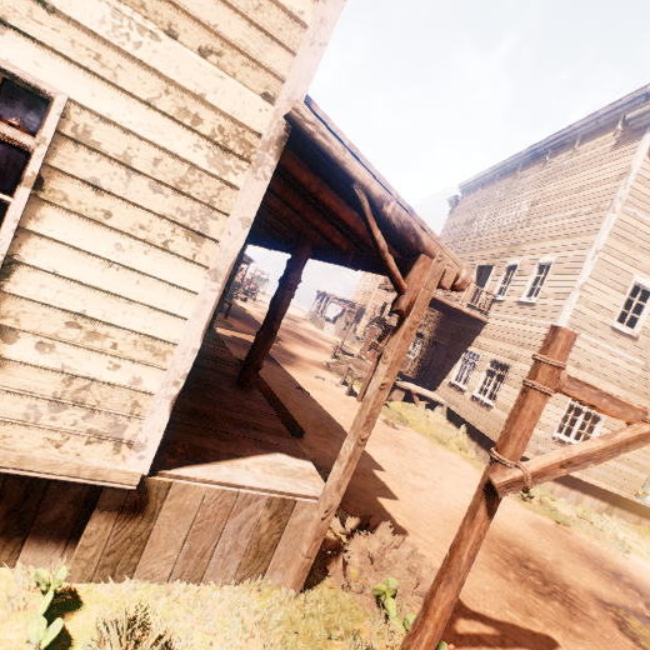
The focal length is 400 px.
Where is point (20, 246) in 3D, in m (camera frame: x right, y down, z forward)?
(-1.95, -0.50, 2.53)

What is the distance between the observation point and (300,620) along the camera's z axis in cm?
368

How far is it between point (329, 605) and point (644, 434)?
3.26 metres

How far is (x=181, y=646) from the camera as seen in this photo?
9.88 ft

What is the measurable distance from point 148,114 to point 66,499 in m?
2.94

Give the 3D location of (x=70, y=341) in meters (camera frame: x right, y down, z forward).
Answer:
(-1.77, 0.12, 2.77)

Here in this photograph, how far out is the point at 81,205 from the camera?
8.58 ft

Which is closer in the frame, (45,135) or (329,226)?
(45,135)

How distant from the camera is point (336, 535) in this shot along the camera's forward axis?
5.01 m

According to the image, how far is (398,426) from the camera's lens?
43.3 ft

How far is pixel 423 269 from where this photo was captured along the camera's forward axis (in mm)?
3727

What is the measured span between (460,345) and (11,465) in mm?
16835

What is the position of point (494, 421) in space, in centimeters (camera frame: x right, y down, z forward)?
(562, 321, 1340)

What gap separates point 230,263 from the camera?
3.10 metres

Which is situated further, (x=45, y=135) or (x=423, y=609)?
(x=423, y=609)

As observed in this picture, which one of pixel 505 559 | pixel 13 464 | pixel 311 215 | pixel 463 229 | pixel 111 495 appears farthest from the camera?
pixel 463 229

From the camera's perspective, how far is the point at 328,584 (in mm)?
4371

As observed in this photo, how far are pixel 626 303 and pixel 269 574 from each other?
20.0m

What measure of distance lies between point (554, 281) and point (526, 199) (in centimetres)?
561

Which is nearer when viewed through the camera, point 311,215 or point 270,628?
point 270,628

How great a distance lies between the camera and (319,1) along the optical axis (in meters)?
2.91

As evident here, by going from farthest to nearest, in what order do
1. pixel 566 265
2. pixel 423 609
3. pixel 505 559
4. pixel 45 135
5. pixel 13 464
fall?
pixel 566 265, pixel 505 559, pixel 423 609, pixel 13 464, pixel 45 135

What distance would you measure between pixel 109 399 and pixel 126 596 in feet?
5.51
